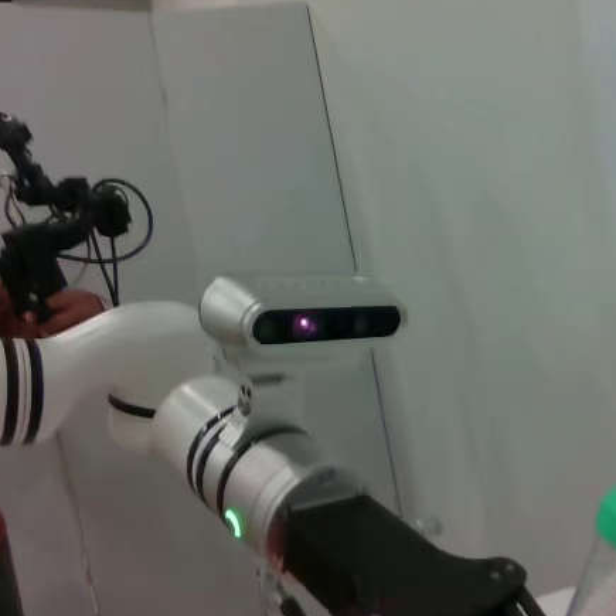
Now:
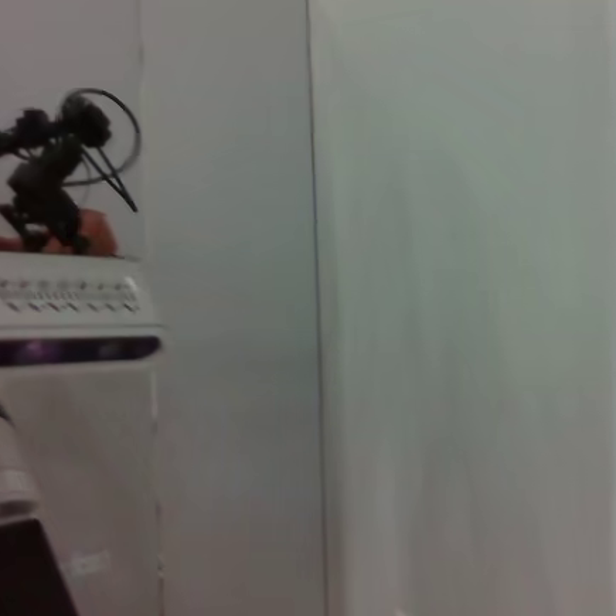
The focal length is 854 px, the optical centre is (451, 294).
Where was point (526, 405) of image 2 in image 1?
[554, 367]
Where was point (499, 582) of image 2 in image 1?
[553, 525]
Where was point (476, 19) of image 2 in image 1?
[463, 29]
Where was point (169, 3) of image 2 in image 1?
[182, 45]
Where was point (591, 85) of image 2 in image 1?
[570, 82]
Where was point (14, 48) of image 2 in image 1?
[51, 109]
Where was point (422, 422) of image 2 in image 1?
[467, 395]
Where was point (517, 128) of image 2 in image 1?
[513, 124]
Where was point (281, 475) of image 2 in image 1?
[346, 460]
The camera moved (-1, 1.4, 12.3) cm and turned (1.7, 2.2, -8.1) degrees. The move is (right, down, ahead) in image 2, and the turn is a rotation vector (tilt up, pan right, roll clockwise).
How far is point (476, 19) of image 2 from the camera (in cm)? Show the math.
In image 1: (463, 29)
Lens distortion: small
Without the rotation = (463, 29) rotated by (-1.7, -2.2, 8.1) degrees = (465, 59)
Disparity in y = 59 − 19 = 40 px
Pixels from centre = 59 − 294 = -235 px
Depth = (focal length × move down − pixels from centre × move ahead) / disparity = (854 × 1.4 − (-235) × 12.3) / 40 = (1195.6 − (-2890.5)) / 40 = 4086.1 / 40 = 102.2 cm
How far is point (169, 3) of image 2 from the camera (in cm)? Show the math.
In image 1: (182, 45)
Lens distortion: small
Without the rotation = (182, 45) rotated by (-1.7, -2.2, 8.1) degrees = (185, 32)
Disparity in y = 32 − 3 = 29 px
Pixels from centre = 32 − 294 = -262 px
Depth = (focal length × move down − pixels from centre × move ahead) / disparity = (854 × 1.4 − (-262) × 12.3) / 29 = (1195.6 − (-3222.6)) / 29 = 4418.2 / 29 = 152.4 cm
